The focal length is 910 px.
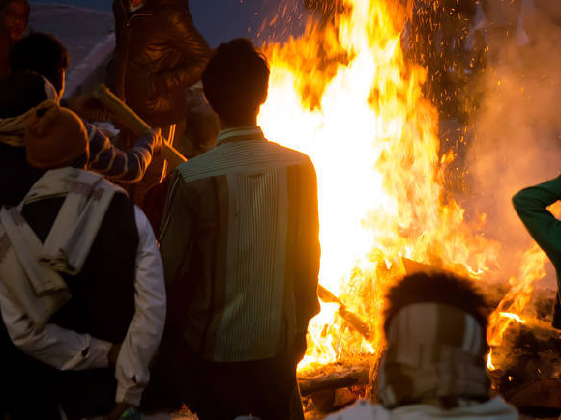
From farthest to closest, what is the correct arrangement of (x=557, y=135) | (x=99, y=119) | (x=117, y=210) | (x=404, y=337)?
1. (x=557, y=135)
2. (x=99, y=119)
3. (x=117, y=210)
4. (x=404, y=337)

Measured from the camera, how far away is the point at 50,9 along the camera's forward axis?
15481 mm

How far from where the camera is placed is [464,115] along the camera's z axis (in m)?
14.0

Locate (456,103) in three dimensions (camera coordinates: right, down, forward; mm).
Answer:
(2719, -1647, 14045)

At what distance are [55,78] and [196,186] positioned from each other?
1.32 m

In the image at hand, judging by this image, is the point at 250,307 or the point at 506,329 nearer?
the point at 250,307

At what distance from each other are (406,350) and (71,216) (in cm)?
158

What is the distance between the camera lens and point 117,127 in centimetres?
667

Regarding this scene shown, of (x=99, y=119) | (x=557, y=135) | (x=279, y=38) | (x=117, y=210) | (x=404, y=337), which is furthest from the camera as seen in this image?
(x=557, y=135)

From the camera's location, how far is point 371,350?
7520 millimetres

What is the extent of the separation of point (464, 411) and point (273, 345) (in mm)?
1821

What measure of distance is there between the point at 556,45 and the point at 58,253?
40.7ft

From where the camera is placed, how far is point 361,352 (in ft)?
24.7

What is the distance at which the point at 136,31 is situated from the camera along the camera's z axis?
23.1ft

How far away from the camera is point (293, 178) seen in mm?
3862

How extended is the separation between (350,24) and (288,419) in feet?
21.9

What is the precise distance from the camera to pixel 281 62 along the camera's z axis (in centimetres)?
1093

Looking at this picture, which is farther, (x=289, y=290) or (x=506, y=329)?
(x=506, y=329)

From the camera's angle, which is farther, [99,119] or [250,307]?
[99,119]

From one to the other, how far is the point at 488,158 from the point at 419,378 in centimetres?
1195

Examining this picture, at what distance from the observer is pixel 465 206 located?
13298mm

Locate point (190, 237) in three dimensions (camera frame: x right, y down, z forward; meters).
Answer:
(-0.37, 0.11, 3.74)

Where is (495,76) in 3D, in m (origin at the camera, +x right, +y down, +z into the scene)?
(3.32, -2.06, 13.98)
